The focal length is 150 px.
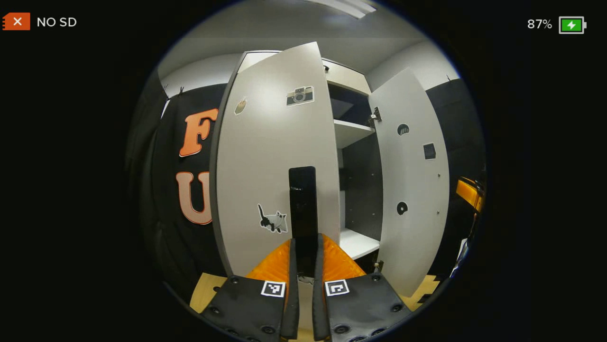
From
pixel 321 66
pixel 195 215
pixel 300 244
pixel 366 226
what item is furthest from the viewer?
pixel 195 215

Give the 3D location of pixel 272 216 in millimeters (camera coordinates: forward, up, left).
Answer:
(209, -71, 44)

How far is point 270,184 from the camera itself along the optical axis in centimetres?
21.3

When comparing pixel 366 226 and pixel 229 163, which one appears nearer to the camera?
pixel 229 163

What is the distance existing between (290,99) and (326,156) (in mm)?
118

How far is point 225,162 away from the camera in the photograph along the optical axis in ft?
0.852

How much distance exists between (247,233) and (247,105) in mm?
263

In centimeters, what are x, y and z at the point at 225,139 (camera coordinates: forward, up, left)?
(26.4, 7.6, 15.2)

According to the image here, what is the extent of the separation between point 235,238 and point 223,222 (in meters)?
0.046

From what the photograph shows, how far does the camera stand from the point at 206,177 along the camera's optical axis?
727mm

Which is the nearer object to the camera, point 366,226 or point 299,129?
point 299,129

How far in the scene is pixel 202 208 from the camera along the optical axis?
0.709 m

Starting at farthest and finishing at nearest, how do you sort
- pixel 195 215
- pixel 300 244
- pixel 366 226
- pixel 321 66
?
pixel 195 215 → pixel 366 226 → pixel 321 66 → pixel 300 244

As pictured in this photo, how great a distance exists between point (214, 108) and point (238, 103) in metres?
0.749

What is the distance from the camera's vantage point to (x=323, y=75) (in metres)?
0.189

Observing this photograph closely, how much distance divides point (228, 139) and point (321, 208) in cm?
22.1

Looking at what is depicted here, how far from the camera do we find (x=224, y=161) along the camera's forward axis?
26.0 centimetres

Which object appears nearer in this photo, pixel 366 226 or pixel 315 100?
pixel 315 100

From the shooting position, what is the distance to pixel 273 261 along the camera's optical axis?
3.78 inches

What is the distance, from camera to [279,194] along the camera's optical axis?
0.205 m

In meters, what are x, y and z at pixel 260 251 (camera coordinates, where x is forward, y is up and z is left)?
(0.213, -0.147, 0.070)

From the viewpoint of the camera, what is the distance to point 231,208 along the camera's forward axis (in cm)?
24.8

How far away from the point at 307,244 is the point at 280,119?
19.1 cm
